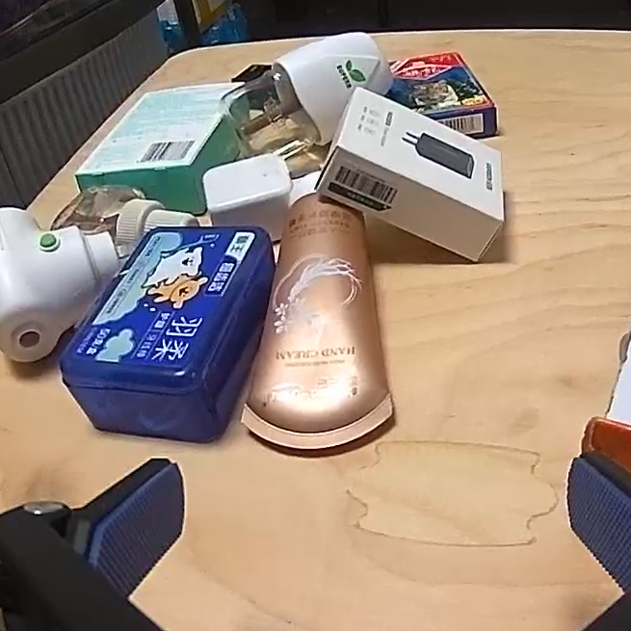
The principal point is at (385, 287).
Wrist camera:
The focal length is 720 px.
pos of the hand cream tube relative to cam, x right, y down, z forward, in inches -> (-0.8, 0.4, 10.0)
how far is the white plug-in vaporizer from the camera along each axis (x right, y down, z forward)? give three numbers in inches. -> (-5.5, -0.3, 10.4)
